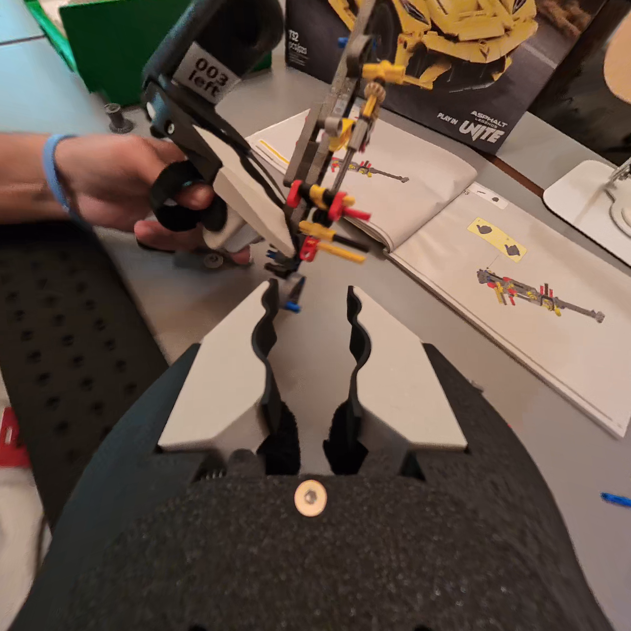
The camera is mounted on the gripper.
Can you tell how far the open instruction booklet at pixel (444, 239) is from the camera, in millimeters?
about 312mm
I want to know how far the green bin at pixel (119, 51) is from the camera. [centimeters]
about 32.5cm
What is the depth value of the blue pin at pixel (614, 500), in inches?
about 8.2in
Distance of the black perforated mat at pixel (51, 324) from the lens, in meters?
about 0.215m
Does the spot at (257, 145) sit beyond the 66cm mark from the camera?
no
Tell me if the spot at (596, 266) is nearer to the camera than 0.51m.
yes
